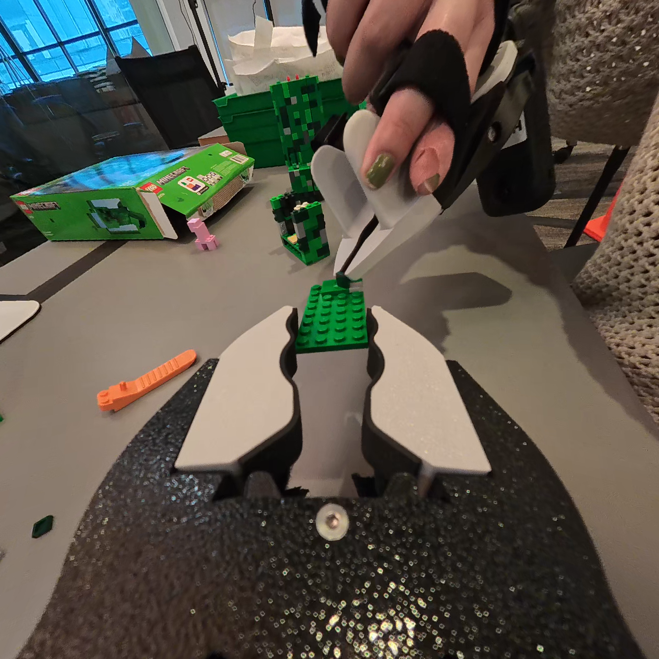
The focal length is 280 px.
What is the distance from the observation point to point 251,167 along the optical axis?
511mm

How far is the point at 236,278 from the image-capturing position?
317mm

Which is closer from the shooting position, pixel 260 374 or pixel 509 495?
pixel 509 495

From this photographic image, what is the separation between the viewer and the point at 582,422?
15.5 centimetres

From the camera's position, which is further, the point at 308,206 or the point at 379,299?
the point at 308,206

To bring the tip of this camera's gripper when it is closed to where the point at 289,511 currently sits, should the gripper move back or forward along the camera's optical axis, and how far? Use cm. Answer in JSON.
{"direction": "back", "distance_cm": 9.3}

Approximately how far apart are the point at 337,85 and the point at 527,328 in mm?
525

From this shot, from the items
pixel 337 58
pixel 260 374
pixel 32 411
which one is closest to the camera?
pixel 260 374

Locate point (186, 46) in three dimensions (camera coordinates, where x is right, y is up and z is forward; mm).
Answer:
(-1603, 3173, 3100)

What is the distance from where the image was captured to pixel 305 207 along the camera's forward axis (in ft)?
0.915

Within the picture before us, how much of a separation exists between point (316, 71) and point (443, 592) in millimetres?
658

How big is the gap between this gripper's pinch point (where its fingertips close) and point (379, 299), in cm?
12.1

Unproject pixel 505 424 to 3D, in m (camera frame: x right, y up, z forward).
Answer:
(0.046, -0.025, 0.072)

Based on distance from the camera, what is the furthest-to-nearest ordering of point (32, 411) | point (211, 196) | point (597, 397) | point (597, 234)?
point (597, 234)
point (211, 196)
point (32, 411)
point (597, 397)

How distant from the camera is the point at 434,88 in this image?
0.347 feet

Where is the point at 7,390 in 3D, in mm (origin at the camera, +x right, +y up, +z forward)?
(-281, -53, 242)

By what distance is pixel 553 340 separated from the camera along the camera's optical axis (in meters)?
0.196

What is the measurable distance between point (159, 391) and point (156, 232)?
303 millimetres

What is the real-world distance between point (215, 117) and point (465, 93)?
1.830 m

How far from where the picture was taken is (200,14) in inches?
118.86

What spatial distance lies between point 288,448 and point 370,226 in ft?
0.445

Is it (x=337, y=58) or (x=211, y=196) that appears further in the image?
(x=211, y=196)

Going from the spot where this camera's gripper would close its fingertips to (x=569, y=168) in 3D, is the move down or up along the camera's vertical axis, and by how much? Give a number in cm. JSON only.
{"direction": "up", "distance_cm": 109.2}

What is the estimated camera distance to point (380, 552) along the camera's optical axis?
0.046 m

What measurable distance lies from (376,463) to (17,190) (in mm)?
3956

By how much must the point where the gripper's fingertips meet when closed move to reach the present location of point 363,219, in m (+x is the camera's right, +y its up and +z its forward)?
(0.020, 0.058, 0.024)

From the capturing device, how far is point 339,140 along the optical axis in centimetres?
16.4
